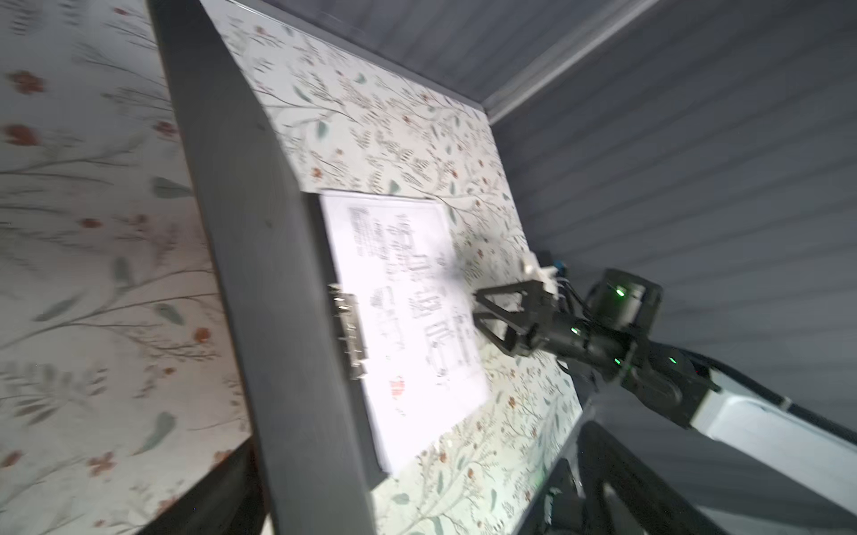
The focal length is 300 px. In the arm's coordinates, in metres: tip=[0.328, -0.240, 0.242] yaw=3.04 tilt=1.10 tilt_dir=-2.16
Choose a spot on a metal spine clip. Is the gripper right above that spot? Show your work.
Metal spine clip: pixel (343, 299)
Spot straight below the gripper: (238, 430)
Gap right in the picture: about 0.073 m
Gap up in the picture: about 0.118 m
Picture right, in the arm's axes = (cos(yaw), sin(yaw)) = (cos(3.04), sin(3.04)) = (-0.995, 0.101)
Picture up, in the arm's axes = (-sin(yaw), cos(yaw)) = (-0.101, -0.995)
Move = gap right * picture right + gap up * picture up = 0.073 * (-0.995, 0.101) + 0.118 * (-0.101, -0.995) = (-0.085, -0.110) m
Target = tip + move = (0.328, -0.240) + (-0.085, -0.110) = (0.243, -0.350) m
Distance to move = sqrt((-0.085)^2 + (-0.110)^2) = 0.139 m
Lined up (within 0.02 m)? 0.139 >= 0.02, so no
